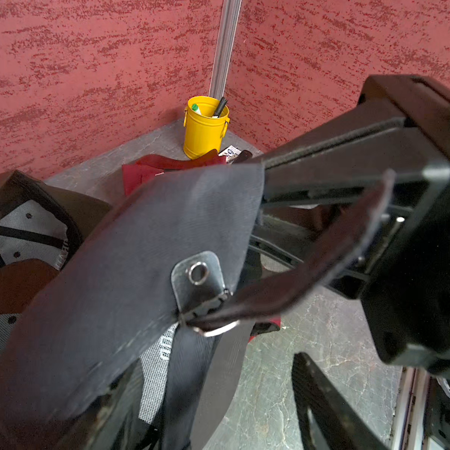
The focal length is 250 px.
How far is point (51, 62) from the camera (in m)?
0.407
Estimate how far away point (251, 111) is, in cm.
76.3
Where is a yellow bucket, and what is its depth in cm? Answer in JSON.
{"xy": [206, 130], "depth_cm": 58.1}
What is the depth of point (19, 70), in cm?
38.1
